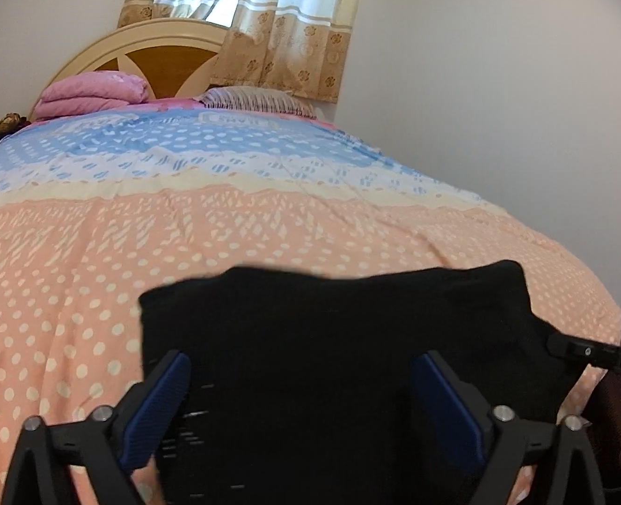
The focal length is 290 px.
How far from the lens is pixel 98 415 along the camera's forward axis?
0.194ft

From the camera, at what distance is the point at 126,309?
0.17 meters

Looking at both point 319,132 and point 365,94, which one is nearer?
point 319,132

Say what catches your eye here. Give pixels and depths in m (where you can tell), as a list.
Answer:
- pink folded blanket (95, 93): 0.895 m
- wooden headboard (160, 51): 1.205 m
- black pants (333, 351)

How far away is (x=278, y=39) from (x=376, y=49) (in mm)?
784

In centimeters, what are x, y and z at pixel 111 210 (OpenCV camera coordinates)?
(-24.0, -5.6, 28.6)

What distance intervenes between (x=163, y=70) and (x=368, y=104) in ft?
4.80

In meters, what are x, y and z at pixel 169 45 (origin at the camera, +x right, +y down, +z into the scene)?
(-0.802, -1.235, 1.201)

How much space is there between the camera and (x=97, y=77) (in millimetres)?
895

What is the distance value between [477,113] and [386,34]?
1.01 m

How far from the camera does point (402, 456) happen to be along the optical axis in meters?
0.10

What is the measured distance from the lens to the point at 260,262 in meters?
0.24

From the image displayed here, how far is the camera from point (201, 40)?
4.150ft

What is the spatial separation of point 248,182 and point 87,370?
0.34 meters

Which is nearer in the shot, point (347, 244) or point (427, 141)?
point (347, 244)

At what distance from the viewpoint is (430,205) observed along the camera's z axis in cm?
53.1

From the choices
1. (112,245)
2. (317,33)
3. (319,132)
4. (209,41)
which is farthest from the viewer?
(317,33)

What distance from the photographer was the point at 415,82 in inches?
63.44
